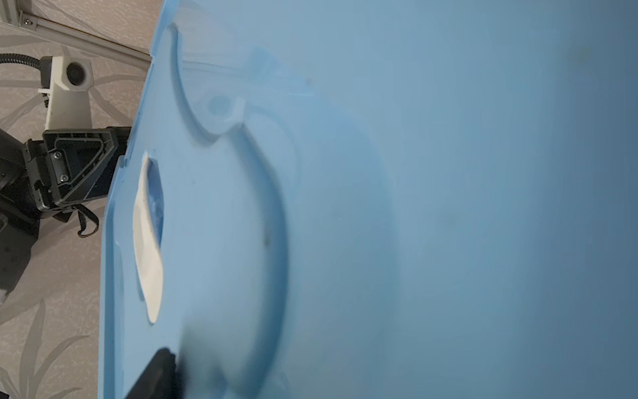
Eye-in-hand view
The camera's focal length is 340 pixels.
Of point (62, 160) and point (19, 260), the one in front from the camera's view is point (62, 160).
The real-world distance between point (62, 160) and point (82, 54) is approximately 60.7 cm.
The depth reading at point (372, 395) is 7.5 cm.
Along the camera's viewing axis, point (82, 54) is 68.1 cm out.
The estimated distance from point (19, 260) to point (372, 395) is 42.6 cm.
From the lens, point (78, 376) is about 77.7 cm away.
